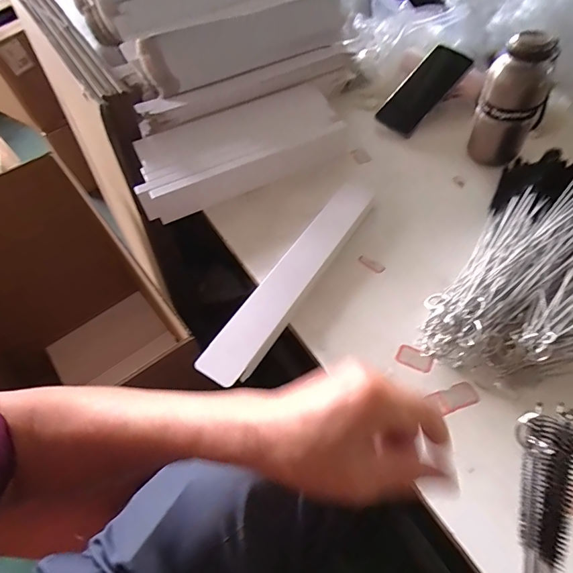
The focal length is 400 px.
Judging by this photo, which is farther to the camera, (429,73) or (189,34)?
(429,73)

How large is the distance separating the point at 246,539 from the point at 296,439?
207 mm

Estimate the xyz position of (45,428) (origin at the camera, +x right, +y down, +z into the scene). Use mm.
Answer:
(-176, 104, 292)

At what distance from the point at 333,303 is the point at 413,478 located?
24.5cm

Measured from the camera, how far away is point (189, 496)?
0.402m

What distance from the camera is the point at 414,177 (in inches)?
23.68

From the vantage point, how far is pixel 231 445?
258mm

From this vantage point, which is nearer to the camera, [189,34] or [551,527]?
[551,527]

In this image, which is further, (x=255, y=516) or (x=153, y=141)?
(x=153, y=141)

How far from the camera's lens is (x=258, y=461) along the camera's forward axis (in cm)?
25.2

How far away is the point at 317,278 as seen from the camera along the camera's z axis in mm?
490

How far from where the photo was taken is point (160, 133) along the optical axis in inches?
24.14

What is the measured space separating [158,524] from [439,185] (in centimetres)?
54.8

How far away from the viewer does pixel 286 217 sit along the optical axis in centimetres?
58.9

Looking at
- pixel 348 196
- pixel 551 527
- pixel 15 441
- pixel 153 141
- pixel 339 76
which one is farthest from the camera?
pixel 339 76

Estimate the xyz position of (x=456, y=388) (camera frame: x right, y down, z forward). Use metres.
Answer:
(0.173, 0.104, 0.406)

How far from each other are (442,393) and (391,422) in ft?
0.588

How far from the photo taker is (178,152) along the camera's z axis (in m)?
0.582

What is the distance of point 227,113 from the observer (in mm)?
628

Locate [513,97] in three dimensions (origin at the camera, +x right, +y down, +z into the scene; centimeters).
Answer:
(29.1, -24.2, 51.0)

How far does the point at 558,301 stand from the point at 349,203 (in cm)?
26.7

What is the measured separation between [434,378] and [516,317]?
0.339 ft

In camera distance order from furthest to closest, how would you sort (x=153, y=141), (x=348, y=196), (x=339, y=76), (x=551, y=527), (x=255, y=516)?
1. (x=339, y=76)
2. (x=153, y=141)
3. (x=348, y=196)
4. (x=255, y=516)
5. (x=551, y=527)
